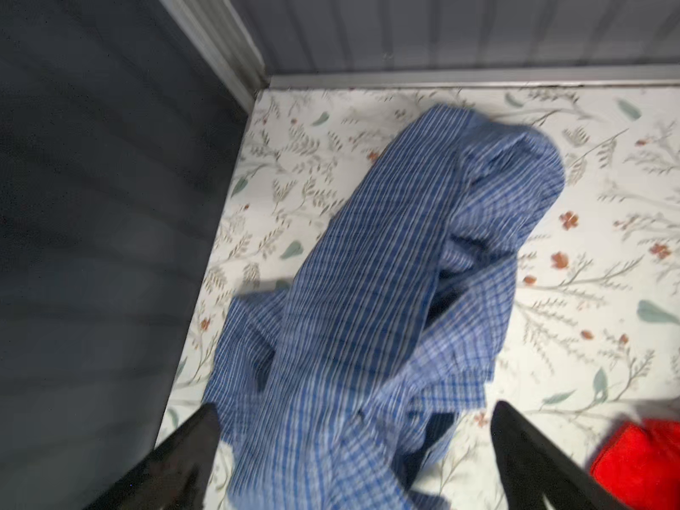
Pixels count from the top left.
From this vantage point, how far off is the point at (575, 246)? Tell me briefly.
25.9cm from the camera.
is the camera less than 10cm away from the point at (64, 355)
No.
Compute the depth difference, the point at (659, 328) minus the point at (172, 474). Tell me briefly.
by 15.4cm
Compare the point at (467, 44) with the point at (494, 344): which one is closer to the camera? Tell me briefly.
Should be the point at (494, 344).
